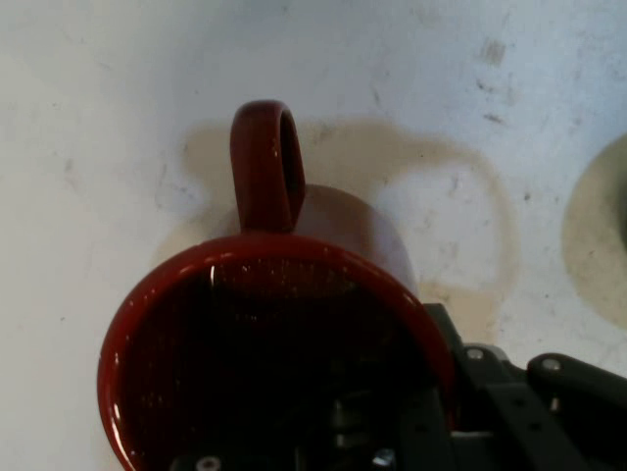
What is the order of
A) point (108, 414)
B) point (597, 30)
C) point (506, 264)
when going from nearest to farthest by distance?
point (108, 414) < point (597, 30) < point (506, 264)

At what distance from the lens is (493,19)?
24.4cm

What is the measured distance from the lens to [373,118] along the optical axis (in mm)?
259

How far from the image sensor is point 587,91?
0.805 feet

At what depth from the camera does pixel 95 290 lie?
0.293 metres

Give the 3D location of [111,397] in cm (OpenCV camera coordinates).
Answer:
(-4.8, 3.9, 14.2)

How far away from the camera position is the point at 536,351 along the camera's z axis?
27.1cm

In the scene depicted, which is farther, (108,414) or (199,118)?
(199,118)

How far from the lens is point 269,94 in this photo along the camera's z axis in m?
0.263

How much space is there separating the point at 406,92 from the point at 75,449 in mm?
245

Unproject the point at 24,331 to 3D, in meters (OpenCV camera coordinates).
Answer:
(-0.146, 0.049, 0.301)

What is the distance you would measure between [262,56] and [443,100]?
0.265 ft

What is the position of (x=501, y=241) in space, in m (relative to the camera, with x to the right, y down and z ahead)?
(0.082, 0.003, 0.263)

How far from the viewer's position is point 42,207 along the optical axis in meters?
0.286

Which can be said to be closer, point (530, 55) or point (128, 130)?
point (530, 55)

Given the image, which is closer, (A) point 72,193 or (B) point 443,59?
(B) point 443,59

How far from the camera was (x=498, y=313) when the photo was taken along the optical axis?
269mm

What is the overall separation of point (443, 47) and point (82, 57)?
0.522 ft

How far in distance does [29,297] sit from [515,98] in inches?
9.71

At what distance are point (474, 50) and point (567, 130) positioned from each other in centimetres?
5.1

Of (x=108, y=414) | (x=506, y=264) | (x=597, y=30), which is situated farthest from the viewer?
(x=506, y=264)

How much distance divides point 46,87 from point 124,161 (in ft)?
0.156

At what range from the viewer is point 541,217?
0.847 feet
